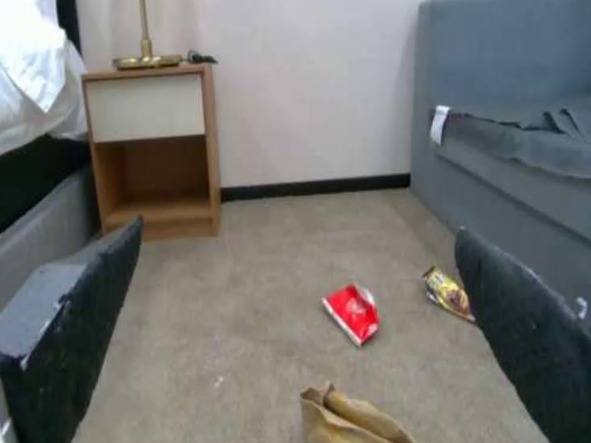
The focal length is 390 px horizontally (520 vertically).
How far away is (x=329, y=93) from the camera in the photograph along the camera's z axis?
1.661m

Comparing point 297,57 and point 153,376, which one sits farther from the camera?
point 297,57

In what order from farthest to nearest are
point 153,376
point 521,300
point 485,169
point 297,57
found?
point 297,57
point 485,169
point 153,376
point 521,300

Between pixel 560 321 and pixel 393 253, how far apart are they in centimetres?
118.8

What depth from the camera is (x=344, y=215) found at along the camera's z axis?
1.534 meters

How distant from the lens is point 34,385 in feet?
0.272

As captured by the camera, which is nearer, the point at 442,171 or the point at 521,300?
the point at 521,300

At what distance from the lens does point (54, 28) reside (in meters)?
1.000

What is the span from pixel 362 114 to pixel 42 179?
1.208m

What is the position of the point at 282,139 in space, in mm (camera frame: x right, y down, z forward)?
(-56, -261, 1684)

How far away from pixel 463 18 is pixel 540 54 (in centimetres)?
31.4

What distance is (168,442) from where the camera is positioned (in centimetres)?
65.4

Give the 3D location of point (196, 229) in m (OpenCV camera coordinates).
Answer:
(-0.356, 0.021, 1.386)

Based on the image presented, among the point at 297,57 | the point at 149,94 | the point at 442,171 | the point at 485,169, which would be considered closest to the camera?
the point at 485,169

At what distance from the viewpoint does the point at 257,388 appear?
2.507ft

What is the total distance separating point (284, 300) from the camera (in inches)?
40.71

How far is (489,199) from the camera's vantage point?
1.114 m

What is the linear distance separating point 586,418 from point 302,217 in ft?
4.744

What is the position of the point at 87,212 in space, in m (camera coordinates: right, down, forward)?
(-0.736, -0.024, 1.344)

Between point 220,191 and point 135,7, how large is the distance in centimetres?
62.8

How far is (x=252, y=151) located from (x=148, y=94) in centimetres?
52.5

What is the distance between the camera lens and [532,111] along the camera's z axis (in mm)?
1033

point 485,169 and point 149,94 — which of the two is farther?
point 149,94
